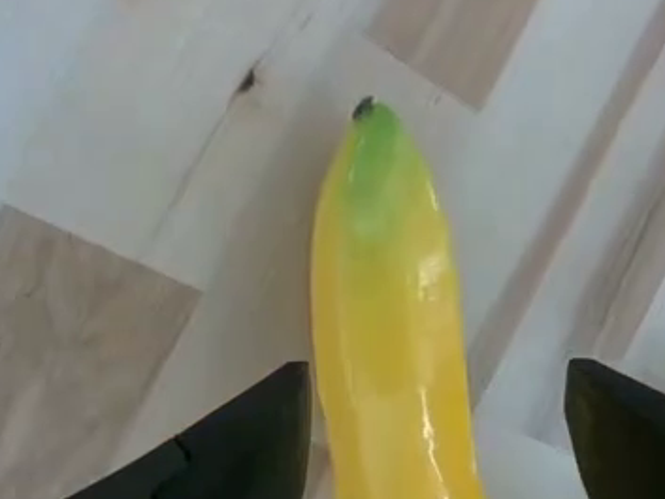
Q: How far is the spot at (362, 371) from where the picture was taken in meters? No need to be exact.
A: 0.14 m
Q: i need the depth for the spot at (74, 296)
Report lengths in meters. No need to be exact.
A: 0.14 m
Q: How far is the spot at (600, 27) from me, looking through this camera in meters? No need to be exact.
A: 0.17 m
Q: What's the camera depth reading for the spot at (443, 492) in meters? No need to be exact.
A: 0.14 m
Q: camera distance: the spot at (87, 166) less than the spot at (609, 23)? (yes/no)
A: yes
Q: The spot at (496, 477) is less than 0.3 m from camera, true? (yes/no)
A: yes
